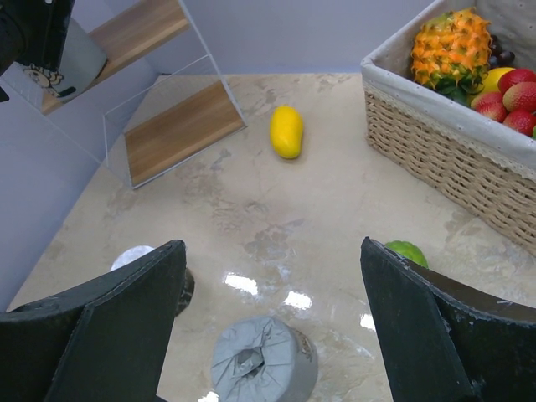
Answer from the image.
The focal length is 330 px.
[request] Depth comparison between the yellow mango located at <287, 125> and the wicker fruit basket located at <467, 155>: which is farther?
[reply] Ranking the yellow mango located at <287, 125> and the wicker fruit basket located at <467, 155> by depth, the farther comes out as the yellow mango.
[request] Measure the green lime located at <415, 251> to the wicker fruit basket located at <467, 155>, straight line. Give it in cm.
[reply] In the real scene, the green lime located at <415, 251> and the wicker fruit basket located at <467, 155> are separated by 13.9 cm, point to point.
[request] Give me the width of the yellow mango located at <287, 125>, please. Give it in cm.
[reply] Edge to edge, the yellow mango located at <287, 125> spans 5.9 cm.
